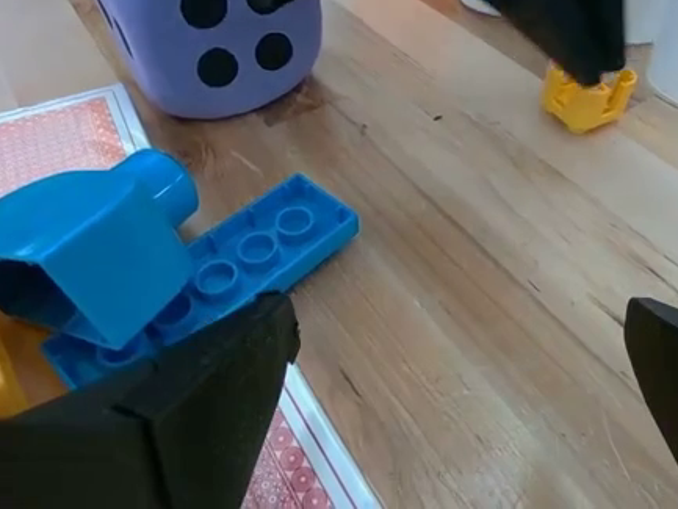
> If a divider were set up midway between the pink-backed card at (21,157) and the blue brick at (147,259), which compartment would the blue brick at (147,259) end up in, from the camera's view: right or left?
Right.
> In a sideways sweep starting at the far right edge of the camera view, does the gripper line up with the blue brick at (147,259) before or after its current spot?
After.
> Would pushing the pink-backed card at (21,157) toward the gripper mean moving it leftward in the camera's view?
No.
